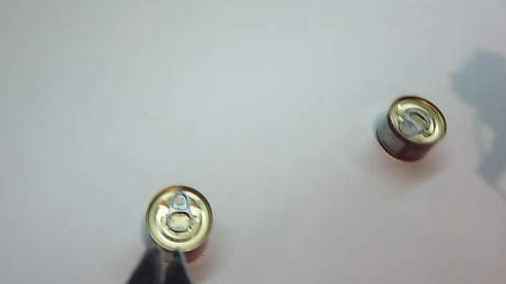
Lateral offset, tool tip to the can seen at 412,126? Roughly is fine.
right by 20 centimeters
Find the depth of the can seen at 412,126. Roughly is fine.
roughly 45 centimeters
